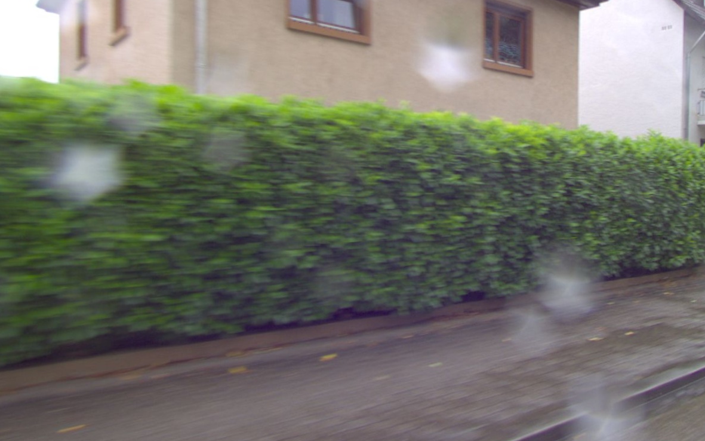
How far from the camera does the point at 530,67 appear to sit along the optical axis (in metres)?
13.7

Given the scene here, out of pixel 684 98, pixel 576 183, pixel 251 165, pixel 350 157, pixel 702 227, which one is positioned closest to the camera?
pixel 251 165

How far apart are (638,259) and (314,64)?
622cm

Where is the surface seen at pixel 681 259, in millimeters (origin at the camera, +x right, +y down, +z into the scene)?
(5109, 596, 8737)

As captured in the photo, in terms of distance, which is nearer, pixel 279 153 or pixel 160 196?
pixel 160 196

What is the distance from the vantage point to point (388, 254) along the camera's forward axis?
576 cm

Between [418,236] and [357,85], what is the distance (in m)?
5.79

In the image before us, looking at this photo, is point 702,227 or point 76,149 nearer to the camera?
point 76,149

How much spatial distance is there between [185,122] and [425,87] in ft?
25.8

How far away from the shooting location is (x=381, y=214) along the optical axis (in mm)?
5659

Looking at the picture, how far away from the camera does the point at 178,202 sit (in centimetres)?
473

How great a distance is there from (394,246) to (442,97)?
23.5 feet

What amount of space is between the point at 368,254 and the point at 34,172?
2.73 meters

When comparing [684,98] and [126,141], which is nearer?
[126,141]

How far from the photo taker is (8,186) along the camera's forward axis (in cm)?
410

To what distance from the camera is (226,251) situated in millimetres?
4957

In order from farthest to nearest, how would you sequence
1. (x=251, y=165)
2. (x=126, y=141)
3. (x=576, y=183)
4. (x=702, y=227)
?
1. (x=702, y=227)
2. (x=576, y=183)
3. (x=251, y=165)
4. (x=126, y=141)

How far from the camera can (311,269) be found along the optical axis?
539cm

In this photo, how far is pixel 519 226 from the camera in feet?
22.2

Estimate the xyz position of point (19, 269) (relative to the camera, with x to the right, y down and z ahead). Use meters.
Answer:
(-2.19, 0.31, 4.24)

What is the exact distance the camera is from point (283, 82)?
10.3m

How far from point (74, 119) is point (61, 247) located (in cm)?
88

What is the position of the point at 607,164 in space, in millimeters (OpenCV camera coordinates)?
(3499, -741, 7785)
